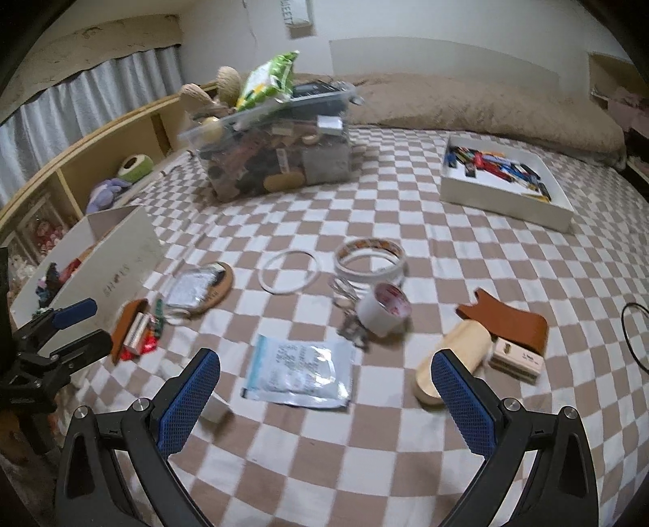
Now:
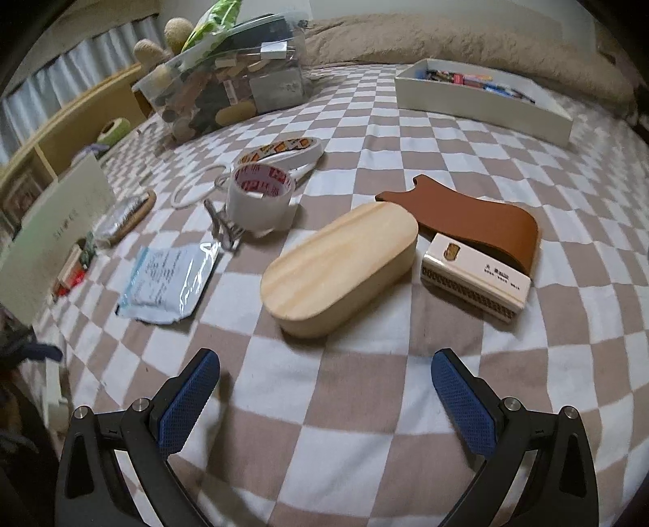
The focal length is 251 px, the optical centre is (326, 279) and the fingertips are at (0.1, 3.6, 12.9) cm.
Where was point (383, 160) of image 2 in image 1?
[449, 269]
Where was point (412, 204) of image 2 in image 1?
[480, 317]
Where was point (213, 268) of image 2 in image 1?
[352, 361]
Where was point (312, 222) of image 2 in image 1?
[419, 327]
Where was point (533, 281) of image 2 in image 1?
[544, 357]
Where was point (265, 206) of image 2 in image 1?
[394, 319]
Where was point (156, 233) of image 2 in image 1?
[260, 318]
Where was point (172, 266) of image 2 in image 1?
[314, 360]
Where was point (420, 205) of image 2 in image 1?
[484, 317]
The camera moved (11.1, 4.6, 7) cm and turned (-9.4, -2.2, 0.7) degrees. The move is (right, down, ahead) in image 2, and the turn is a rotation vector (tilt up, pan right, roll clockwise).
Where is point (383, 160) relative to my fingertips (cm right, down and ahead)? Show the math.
In image 1: (449, 269)
Lens distortion: too large to triangulate
Depth ≈ 20.3 cm
Right of the camera ≈ 5.1 cm
Down from the camera ≈ -10.6 cm
Offset = (right, down, depth) - fingertips = (5.1, -10.6, 20.3) - (0.1, 3.6, 12.9) = (5.0, -14.2, 7.4) cm
Between the fingers? no
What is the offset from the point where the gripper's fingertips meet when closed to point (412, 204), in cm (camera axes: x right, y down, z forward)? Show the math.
In image 1: (480, 317)
Lens distortion: too large to triangulate
Depth ≈ 14.7 cm
Right of the camera ≈ 5.4 cm
Down from the camera ≈ -4.7 cm
Offset = (right, down, depth) - fingertips = (5.4, -4.7, 14.7) - (0.1, 3.6, 12.9) = (5.3, -8.3, 1.8) cm
Between the fingers? no
